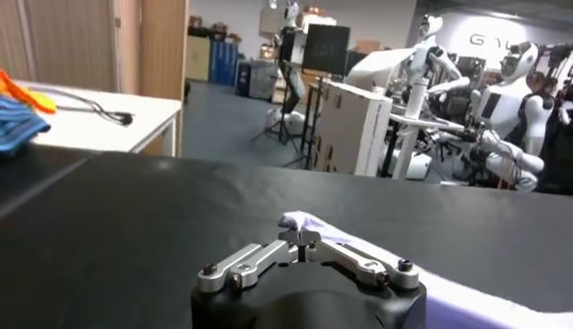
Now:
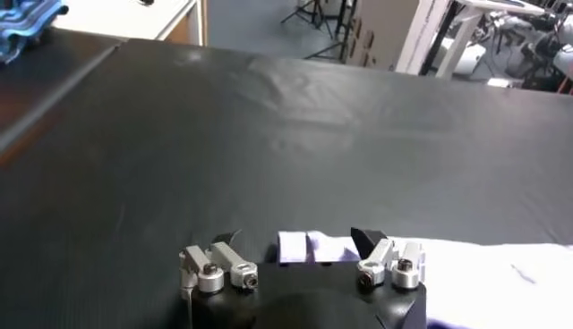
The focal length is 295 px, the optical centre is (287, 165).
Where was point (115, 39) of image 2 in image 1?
[90, 152]
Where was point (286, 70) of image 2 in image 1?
[247, 175]
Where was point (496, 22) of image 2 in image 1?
[432, 136]
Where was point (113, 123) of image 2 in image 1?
[72, 225]
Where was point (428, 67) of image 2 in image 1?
[384, 173]
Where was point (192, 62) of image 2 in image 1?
[162, 170]
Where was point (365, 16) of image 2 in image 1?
[323, 133]
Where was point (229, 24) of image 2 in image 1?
[203, 142]
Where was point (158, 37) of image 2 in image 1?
[133, 150]
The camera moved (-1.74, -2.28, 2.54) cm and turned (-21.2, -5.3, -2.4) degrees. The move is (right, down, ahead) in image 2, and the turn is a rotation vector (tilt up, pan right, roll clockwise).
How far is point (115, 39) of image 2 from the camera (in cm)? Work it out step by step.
Match in image 1: (90, 152)
Lens distortion: small
Without the rotation = (90, 152) rotated by (21.2, 5.3, 2.4) degrees = (115, 31)
Disparity in y = 31 - 39 = -8 px, too small to triangulate
Depth by eye ≈ 48.2 cm
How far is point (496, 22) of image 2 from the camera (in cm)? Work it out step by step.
Match in image 1: (432, 136)
Lens distortion: small
Without the rotation = (432, 136) rotated by (21.2, 5.3, 2.4) degrees = (491, 19)
Disparity in x = 491 - 496 = -5 px, too small to triangulate
Depth by eye ≈ 185.1 cm
